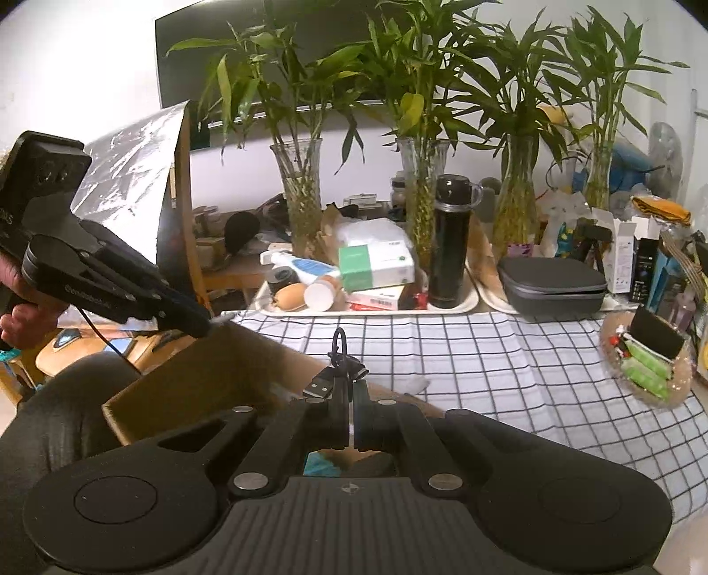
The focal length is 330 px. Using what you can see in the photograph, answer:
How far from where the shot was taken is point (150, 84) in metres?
0.91

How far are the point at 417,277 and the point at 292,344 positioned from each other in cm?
27.3

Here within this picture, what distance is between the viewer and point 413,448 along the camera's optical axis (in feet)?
0.22

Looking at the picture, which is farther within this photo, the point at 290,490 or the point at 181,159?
the point at 181,159

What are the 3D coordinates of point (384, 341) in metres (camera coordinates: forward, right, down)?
(0.546, 0.056, 0.057)

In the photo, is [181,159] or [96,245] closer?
[96,245]

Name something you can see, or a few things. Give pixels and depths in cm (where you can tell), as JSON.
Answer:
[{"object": "white tray", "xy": [468, 302], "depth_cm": 61.0}, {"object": "coiled black USB cable", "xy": [338, 367]}, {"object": "black flask", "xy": [449, 241], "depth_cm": 54.2}, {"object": "green-and-white carton", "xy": [375, 265], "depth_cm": 59.0}, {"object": "grey zip case", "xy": [552, 279], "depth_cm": 52.2}]

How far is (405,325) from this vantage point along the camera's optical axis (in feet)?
1.89

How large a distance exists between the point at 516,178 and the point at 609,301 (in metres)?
0.34

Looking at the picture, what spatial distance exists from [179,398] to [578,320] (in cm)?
66.7

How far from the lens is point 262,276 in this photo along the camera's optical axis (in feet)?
3.18

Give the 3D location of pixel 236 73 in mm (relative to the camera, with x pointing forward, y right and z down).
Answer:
(478, -213, -435)

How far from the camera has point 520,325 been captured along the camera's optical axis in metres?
0.55

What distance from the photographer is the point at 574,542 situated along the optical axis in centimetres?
3.3

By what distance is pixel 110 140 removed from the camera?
0.68 m

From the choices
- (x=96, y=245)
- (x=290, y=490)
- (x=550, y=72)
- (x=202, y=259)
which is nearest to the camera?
(x=290, y=490)

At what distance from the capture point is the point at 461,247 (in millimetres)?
547

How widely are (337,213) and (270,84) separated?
35.0 cm
